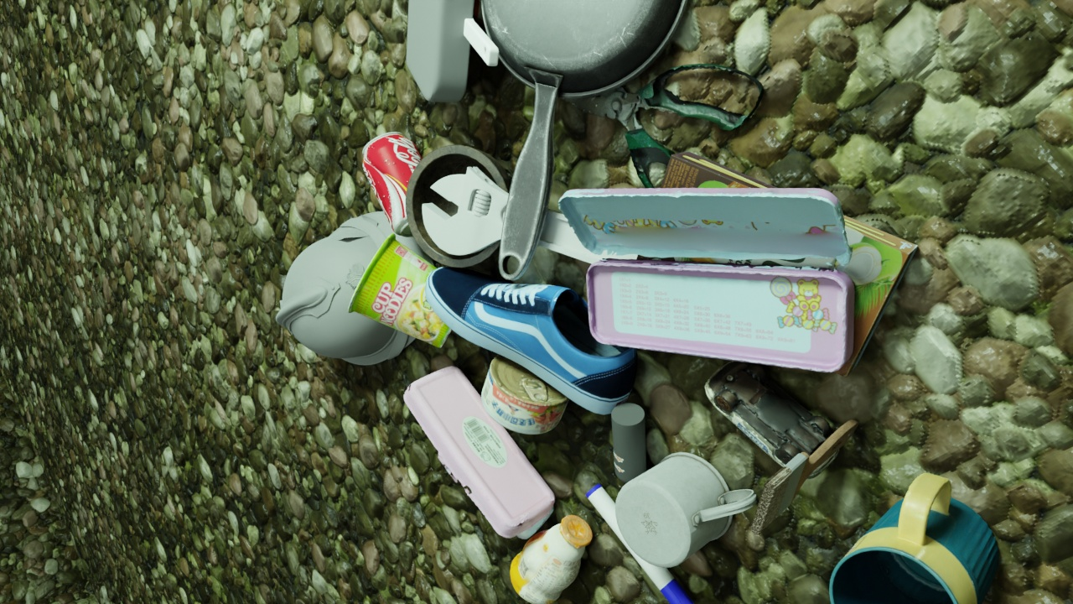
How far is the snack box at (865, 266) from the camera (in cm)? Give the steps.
Endpoints: (660, 184), (887, 303)
Actual size ~ 19.6 cm
Size in pixels = sqrt((887 - 660)**2 + (303 - 184)**2) = 256 px
Focal length ~ 770 px
Distance = focal length * actual size / size in pixels = 770 * 19.6 / 256 = 59.0 cm
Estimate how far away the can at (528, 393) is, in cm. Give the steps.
Endpoints: (484, 380), (558, 424)
Actual size ~ 8.6 cm
Size in pixels = sqrt((558 - 484)**2 + (424 - 380)**2) = 86 px
Distance = focal length * actual size / size in pixels = 770 * 8.6 / 86 = 77.0 cm
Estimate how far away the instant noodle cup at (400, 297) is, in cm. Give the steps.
Endpoints: (354, 290), (450, 331)
Actual size ~ 11.3 cm
Size in pixels = sqrt((450 - 354)**2 + (331 - 290)**2) = 104 px
Distance = focal length * actual size / size in pixels = 770 * 11.3 / 104 = 83.7 cm
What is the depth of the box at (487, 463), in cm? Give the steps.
Endpoints: (419, 378), (535, 531)
Actual size ~ 21.4 cm
Size in pixels = sqrt((535 - 419)**2 + (531 - 378)**2) = 192 px
Distance = focal length * actual size / size in pixels = 770 * 21.4 / 192 = 85.8 cm
